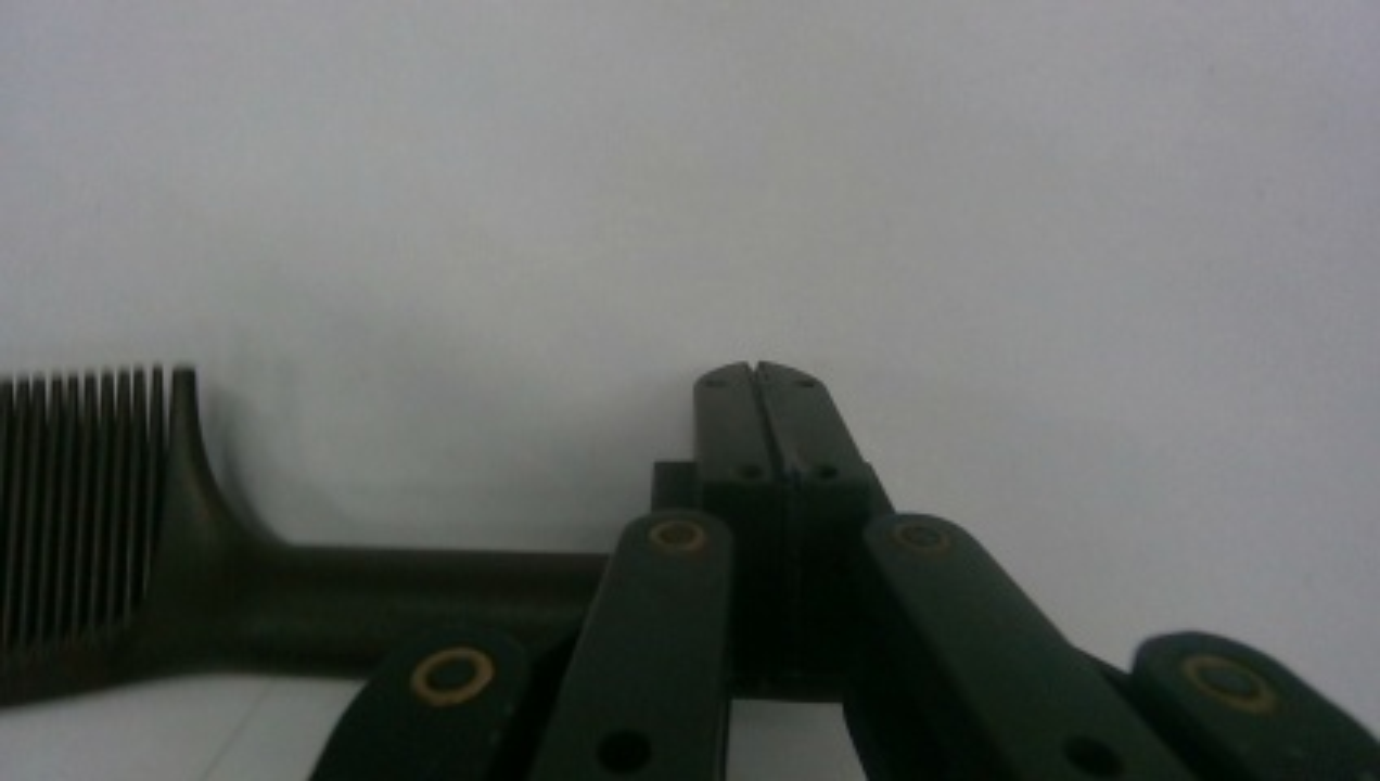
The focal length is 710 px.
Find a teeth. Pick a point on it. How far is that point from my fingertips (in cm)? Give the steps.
Where the fingertips would meet: pixel (744, 431), depth: about 11.2 cm
Teeth: pixel (82, 421), depth: about 9.5 cm
Ahead = object depth - fingertip depth = 9.5 - 11.2 = -1.7 cm
Right of the fingertips: about -9.1 cm
Down from the fingertips: about -0.2 cm
Straight-line distance = sqrt(ahead^2 + right^2 + down^2) = sqrt((-1.7)^2 + (-9.1)^2 + (-0.2)^2) = 9.3 cm
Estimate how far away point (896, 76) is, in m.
0.116
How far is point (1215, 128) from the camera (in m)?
0.114
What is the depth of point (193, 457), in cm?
9.3
